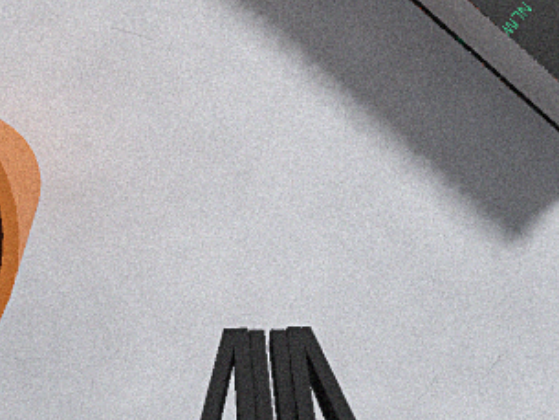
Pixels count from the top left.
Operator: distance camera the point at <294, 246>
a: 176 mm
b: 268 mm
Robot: b
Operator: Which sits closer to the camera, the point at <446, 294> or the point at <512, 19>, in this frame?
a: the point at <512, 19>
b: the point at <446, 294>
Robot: a
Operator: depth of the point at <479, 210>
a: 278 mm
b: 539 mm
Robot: a
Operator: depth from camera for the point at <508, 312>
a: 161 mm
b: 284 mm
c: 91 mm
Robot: b
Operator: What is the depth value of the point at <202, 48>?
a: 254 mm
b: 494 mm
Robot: a
